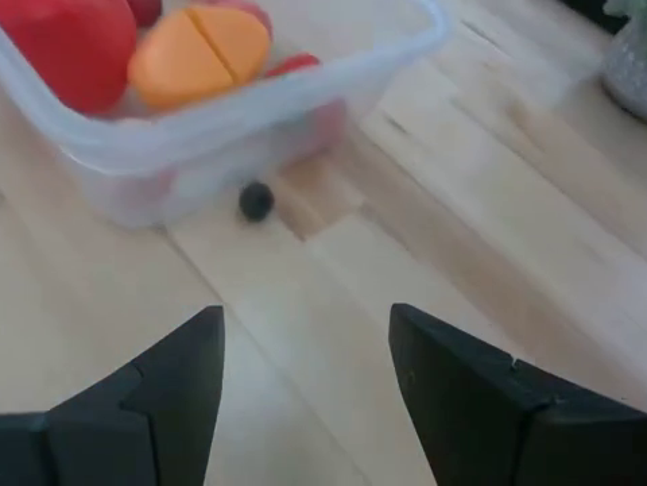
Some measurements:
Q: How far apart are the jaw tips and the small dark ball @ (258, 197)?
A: I estimate 8.7 centimetres.
